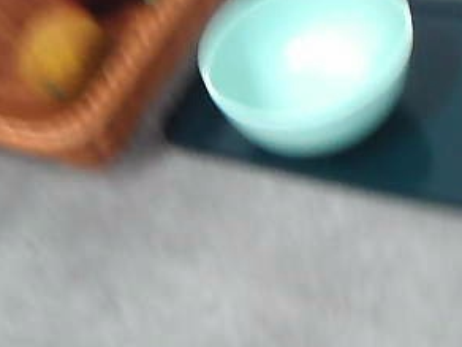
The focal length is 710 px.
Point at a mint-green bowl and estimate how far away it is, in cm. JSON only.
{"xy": [307, 51], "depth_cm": 44.7}
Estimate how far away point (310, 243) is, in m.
0.40
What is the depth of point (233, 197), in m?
0.43
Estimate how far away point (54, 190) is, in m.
0.48
